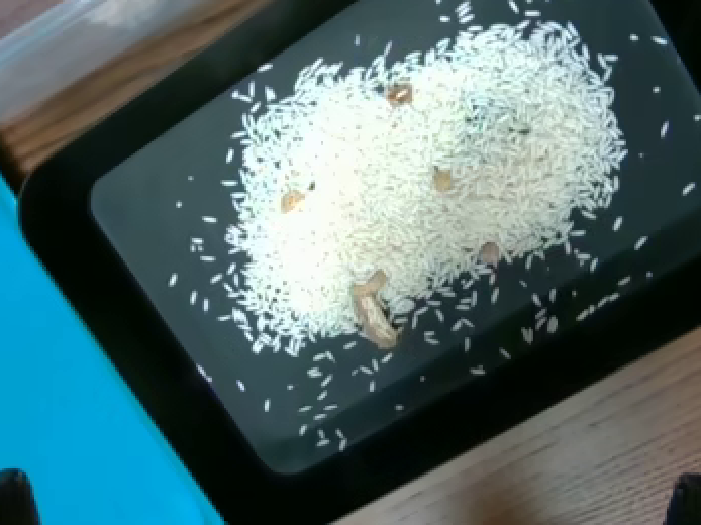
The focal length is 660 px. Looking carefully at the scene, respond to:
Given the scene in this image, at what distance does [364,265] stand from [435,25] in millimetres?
105

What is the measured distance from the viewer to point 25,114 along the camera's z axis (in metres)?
0.29

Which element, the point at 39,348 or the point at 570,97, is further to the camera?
the point at 39,348

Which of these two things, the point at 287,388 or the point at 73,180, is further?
the point at 287,388

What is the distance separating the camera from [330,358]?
303 mm

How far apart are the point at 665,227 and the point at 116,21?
23.3cm

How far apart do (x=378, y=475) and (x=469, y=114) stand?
0.16 m

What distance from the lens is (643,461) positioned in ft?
1.01

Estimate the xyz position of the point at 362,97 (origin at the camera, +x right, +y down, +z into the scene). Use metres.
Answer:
(0.005, -0.070, 0.278)

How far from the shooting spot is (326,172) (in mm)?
284

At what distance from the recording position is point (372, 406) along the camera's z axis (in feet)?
1.01

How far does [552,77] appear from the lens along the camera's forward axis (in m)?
0.27

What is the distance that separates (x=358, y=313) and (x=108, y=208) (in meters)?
0.12

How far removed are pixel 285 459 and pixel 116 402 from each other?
0.283 ft

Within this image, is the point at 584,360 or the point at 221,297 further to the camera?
the point at 221,297

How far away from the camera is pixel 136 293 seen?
30.2 centimetres

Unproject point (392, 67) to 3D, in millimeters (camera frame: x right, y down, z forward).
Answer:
(18, -82, 276)

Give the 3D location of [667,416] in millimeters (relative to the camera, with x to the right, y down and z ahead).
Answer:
(147, 71, 302)

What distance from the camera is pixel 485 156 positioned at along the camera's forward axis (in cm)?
27.9

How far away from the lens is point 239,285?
29.9 centimetres

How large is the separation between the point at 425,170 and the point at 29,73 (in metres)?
0.15
